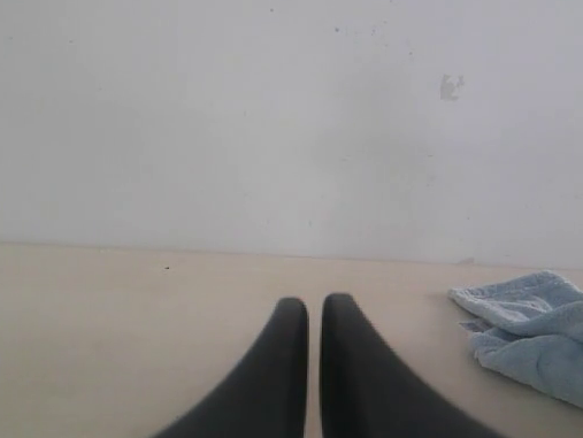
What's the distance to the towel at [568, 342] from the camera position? 46 cm
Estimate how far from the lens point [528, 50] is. 61 cm
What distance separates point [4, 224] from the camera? 66 cm
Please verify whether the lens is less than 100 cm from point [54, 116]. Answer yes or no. yes
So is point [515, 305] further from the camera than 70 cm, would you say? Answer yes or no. no
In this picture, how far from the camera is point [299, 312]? 11 cm
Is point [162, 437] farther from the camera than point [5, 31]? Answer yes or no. no
